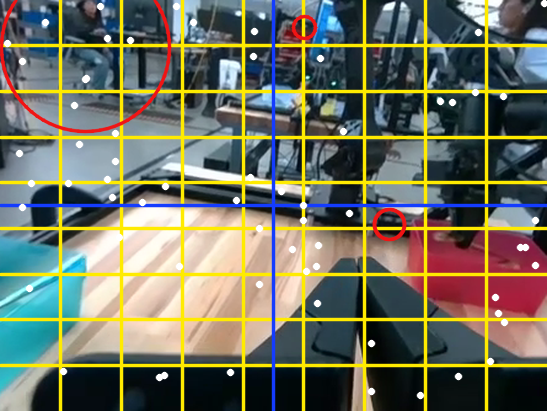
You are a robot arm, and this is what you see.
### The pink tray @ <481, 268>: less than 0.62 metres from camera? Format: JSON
{"result": true}

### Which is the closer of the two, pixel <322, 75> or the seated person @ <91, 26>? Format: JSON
{"result": "pixel <322, 75>"}

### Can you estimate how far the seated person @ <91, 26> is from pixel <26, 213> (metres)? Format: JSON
{"result_m": 3.413}

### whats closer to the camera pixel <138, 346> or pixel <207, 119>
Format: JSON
{"result": "pixel <138, 346>"}

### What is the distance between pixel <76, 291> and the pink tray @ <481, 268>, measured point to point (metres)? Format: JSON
{"result_m": 0.458}

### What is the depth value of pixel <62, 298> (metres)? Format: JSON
{"result_m": 0.389}

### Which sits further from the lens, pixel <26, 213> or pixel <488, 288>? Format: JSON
{"result": "pixel <26, 213>"}

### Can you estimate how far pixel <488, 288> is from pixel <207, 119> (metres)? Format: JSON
{"result_m": 5.377}

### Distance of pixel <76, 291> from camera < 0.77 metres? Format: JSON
{"result": true}

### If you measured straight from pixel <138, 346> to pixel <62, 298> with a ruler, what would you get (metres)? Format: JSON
{"result_m": 0.082}

